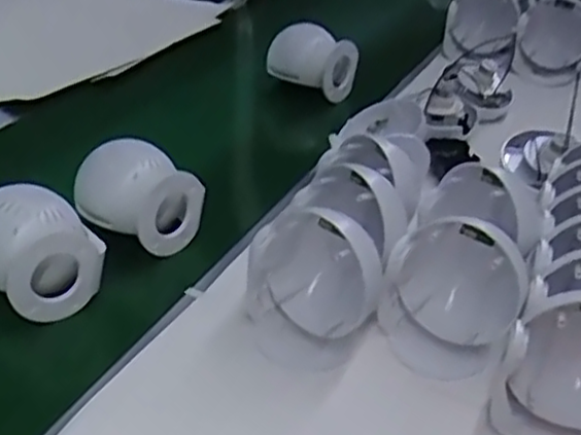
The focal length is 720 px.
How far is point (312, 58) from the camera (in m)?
1.077
